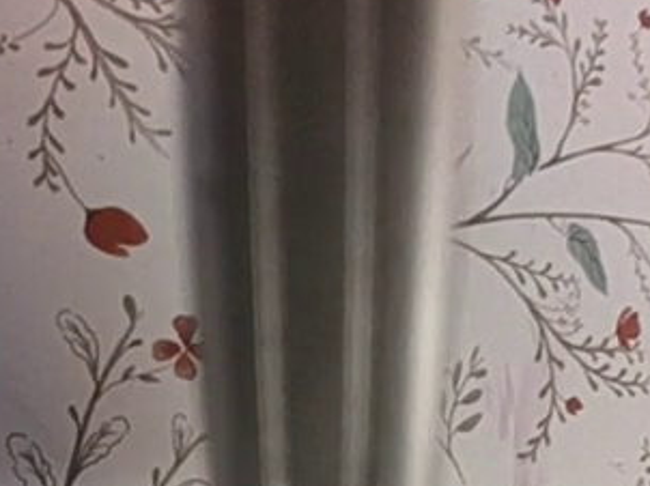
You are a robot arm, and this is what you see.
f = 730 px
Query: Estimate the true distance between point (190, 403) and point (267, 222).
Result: The distance from point (190, 403) to point (267, 222) is 1.5 inches.
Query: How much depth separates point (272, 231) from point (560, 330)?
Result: Relative to the camera, point (560, 330) is deeper than point (272, 231) by 1.5 inches.
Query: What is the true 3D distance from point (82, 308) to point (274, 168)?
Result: As the crow flies, point (82, 308) to point (274, 168) is 1.9 inches.
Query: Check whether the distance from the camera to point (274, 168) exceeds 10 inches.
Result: No
